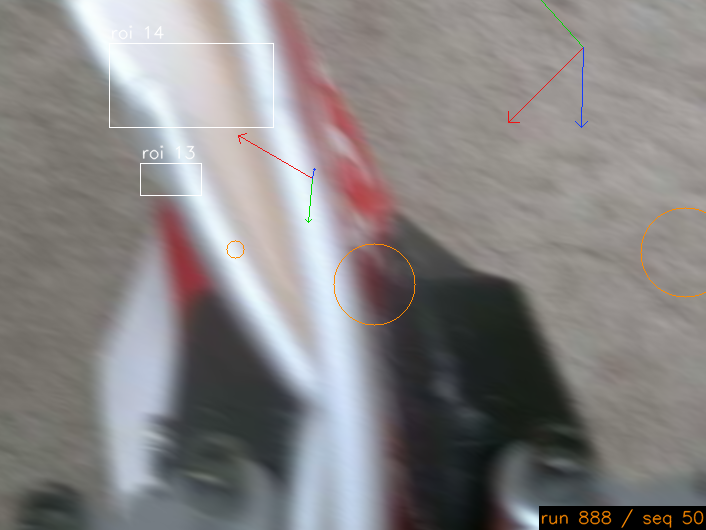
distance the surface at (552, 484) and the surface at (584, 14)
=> About 178mm.
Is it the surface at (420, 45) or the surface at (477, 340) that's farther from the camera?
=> The surface at (420, 45).
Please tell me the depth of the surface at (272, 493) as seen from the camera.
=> About 90mm.
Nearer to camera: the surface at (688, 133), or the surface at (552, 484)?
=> The surface at (552, 484).
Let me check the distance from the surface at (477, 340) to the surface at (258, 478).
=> About 32mm.
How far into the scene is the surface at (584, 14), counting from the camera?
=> About 244mm.
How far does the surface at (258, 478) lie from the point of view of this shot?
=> About 88mm.
